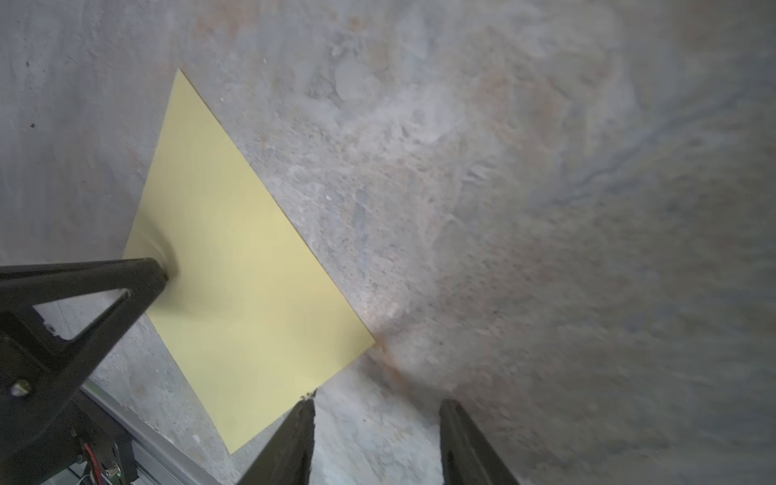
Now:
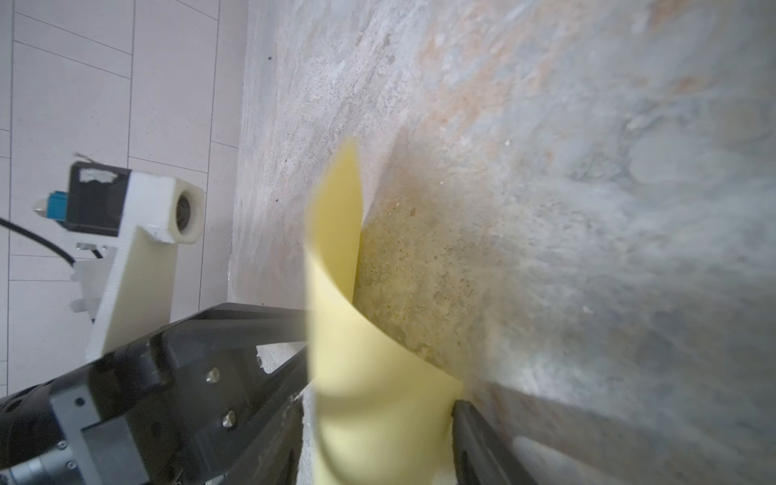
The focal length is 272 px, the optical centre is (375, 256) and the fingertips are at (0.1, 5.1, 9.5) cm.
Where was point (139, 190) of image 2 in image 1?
out of view
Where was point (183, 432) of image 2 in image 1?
out of view
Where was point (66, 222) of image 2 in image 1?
out of view
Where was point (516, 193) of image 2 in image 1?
[278, 109]
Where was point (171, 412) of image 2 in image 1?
out of view
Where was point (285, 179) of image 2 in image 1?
[35, 94]
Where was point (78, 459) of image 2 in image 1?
out of view
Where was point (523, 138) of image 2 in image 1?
[274, 57]
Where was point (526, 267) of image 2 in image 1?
[293, 172]
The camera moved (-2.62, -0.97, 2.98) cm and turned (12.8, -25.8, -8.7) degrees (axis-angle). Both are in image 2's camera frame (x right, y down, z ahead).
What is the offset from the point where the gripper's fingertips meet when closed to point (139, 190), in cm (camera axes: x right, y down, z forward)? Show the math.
In image 1: out of view, so can't triangulate
Estimated depth: about 13.9 cm
Right of the camera: about -12.1 cm
Down from the camera: about -3.2 cm
From the fingertips = (right, down, depth) - fingertips = (-12.1, -3.2, 13.9) - (0.1, 5.1, 9.5) = (-12.2, -8.3, 4.4) cm
Would the fingertips close on that exact spot? no
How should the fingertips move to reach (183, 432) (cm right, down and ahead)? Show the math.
In image 1: out of view, so can't triangulate
Estimated depth: about 13.2 cm
Right of the camera: about -9.3 cm
Down from the camera: about 7.9 cm
From the fingertips = (right, down, depth) - fingertips = (-9.3, 7.9, 13.2) - (0.1, 5.1, 9.5) = (-9.4, 2.8, 3.7) cm
Would the fingertips close on that exact spot? no
